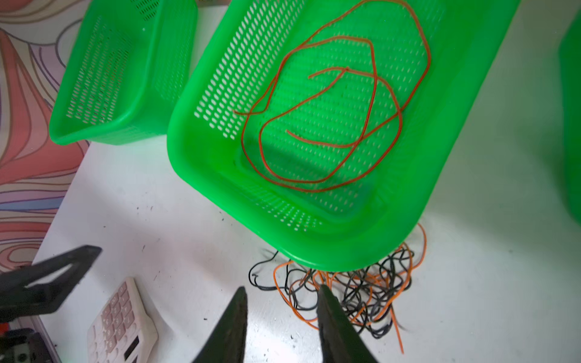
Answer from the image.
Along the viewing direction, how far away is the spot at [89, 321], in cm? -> 35.7 cm
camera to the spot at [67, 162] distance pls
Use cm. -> 53.0 cm
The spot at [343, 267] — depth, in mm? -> 140 mm
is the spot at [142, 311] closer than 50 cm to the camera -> Yes
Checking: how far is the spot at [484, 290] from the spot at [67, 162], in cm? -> 82.7 cm
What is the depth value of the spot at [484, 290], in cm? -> 18.0 cm
